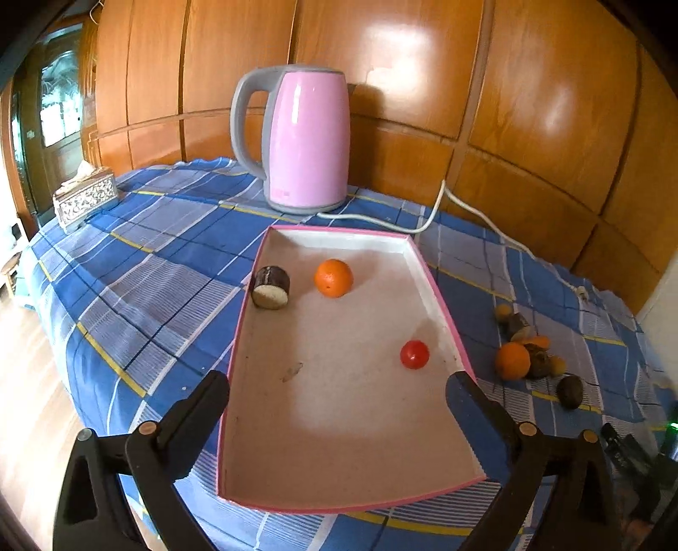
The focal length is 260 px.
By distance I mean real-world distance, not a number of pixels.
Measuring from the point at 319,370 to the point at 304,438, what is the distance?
0.059 meters

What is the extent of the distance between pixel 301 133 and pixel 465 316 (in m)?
0.325

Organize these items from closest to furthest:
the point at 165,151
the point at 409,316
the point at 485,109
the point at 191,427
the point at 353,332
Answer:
the point at 191,427 → the point at 353,332 → the point at 409,316 → the point at 485,109 → the point at 165,151

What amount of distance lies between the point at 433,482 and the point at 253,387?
0.155m

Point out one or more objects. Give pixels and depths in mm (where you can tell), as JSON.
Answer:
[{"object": "small red fruit", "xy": [414, 354], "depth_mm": 204}, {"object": "pink kettle", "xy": [303, 138], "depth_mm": 319}, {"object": "pink-rimmed tray", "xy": [434, 295], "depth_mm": 254}, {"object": "patterned tissue box", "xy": [85, 197]}]

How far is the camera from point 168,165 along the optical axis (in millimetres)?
606

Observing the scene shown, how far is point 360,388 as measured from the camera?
0.198 m

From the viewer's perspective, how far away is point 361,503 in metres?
0.131

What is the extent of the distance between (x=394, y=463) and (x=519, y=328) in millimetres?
213

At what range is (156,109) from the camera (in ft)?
1.704

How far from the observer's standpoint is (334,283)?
247mm

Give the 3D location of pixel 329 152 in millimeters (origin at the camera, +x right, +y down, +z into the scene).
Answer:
(-10, -212, 345)

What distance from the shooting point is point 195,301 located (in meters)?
0.246

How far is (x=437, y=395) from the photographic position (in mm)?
197

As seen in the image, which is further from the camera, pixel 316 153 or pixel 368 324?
pixel 316 153

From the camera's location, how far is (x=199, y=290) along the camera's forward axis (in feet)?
0.844

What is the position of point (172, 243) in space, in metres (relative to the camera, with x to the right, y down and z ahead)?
(-0.241, -0.077, 0.322)

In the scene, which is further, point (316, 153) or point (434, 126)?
point (434, 126)
